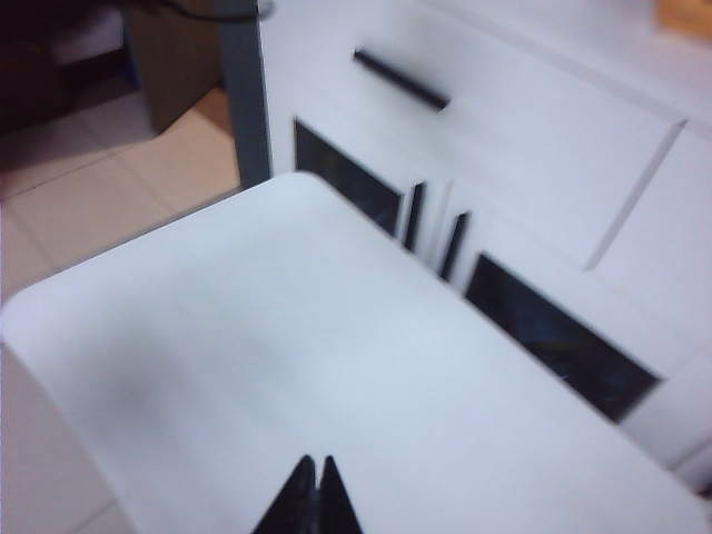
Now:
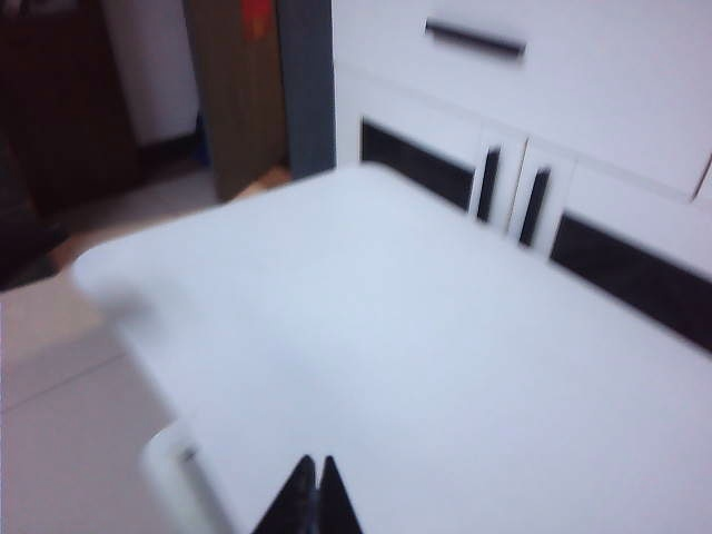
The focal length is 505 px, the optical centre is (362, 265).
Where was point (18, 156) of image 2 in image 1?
out of view
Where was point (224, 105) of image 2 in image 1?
[151, 28]
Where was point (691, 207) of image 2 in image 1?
[587, 274]
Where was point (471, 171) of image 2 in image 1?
[398, 194]
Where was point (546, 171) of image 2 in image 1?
[467, 214]
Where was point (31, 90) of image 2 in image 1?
out of view
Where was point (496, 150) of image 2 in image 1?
[423, 184]
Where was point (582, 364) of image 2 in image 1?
[480, 417]
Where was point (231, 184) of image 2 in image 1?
[166, 115]
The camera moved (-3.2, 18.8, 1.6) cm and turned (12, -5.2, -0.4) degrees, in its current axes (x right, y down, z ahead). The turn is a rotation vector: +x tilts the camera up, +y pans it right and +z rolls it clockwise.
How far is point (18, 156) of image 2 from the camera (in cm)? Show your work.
Match in image 1: out of view, so can't triangulate
Estimated depth ≈ 190.4 cm
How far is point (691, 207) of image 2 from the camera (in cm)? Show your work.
Match in image 1: (587, 274)
Lens distortion: small
Without the rotation = (587, 274) rotated by (-12, 5.2, 0.4) degrees = (651, 387)
Parallax in y = 387 − 207 = 180 px
Pixels from centre = 387 − 265 = 122 px
Depth = (focal length × move down − pixels from centre × move ahead) ÷ parallax = (505 × 18.8 − 122 × 1.6) ÷ 180 = (9494 − 195.2) ÷ 180 = 9298.8 ÷ 180 = 51.7 cm
